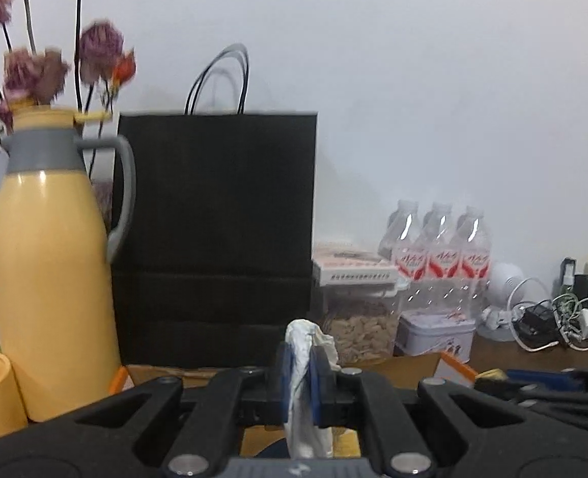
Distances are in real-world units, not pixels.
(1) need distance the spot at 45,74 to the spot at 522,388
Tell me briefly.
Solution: Roughly 49.3 centimetres.
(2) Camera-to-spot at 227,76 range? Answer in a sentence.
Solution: The spot at 227,76 sits about 53.9 centimetres away.
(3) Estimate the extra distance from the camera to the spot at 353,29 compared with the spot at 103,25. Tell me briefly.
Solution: Roughly 21.1 centimetres.
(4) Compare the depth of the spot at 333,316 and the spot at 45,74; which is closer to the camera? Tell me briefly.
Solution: The spot at 45,74, it seems.
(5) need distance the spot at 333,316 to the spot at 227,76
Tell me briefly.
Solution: Approximately 38.5 centimetres.
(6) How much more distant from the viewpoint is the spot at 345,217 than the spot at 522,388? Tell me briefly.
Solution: Estimated 44.0 centimetres.
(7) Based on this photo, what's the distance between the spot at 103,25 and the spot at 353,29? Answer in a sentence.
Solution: It comes to 38.8 centimetres.
